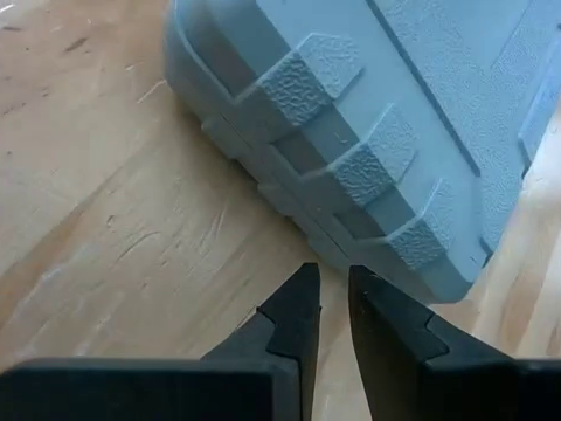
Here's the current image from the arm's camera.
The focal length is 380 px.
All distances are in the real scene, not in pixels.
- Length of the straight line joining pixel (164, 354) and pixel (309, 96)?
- Estimated: 8.5cm.
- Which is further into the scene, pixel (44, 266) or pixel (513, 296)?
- The farther one is pixel (513, 296).
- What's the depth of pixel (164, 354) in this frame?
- 11.4cm from the camera.
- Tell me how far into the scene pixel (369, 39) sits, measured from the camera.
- Around 9.2cm.
